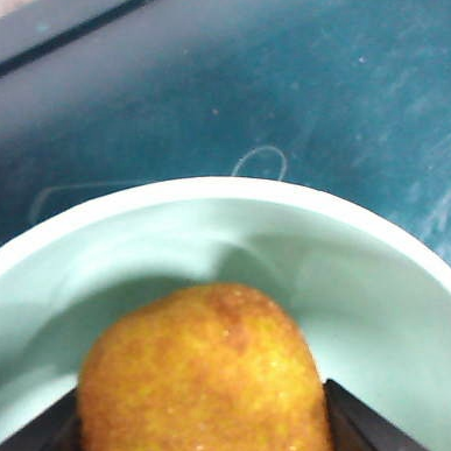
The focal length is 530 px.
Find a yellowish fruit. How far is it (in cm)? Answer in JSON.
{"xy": [206, 421], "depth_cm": 9.5}
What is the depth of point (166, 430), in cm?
9.4
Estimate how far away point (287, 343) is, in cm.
10.7
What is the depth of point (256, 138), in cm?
14.7
